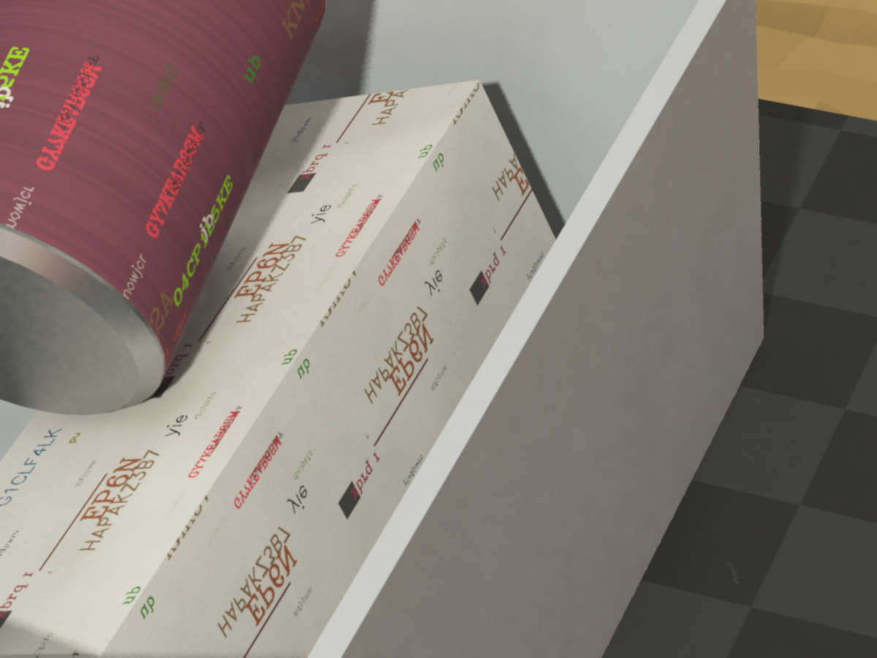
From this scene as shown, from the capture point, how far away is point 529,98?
779 mm

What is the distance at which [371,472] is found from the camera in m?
0.70

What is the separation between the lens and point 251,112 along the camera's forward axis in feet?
2.26

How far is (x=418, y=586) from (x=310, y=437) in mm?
87

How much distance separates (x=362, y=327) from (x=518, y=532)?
7.3cm

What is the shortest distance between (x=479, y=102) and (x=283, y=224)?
57mm

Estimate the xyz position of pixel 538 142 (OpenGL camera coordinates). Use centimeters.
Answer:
(2.5, 4.7, -78.8)

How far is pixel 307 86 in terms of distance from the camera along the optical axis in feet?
2.65

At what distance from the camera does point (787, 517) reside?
2.491 feet

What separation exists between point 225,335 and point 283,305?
0.048ft

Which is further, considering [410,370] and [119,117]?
[410,370]

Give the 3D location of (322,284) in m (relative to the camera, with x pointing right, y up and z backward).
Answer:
(-0.026, 0.010, -0.703)

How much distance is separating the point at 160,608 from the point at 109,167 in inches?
3.65

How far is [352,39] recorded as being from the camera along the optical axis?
79.0cm

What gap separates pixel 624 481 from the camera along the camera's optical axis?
2.358 ft

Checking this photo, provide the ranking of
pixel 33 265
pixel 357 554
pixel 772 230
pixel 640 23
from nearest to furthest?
pixel 33 265 < pixel 357 554 < pixel 640 23 < pixel 772 230

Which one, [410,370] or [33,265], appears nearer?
[33,265]

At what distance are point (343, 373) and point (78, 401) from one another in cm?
5.8

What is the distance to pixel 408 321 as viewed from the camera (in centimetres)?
72.0

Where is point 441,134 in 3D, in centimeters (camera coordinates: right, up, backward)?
(0.1, 4.6, -73.7)

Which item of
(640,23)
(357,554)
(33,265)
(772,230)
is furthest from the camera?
(772,230)

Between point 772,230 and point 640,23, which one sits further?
point 772,230

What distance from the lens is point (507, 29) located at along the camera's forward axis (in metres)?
0.77
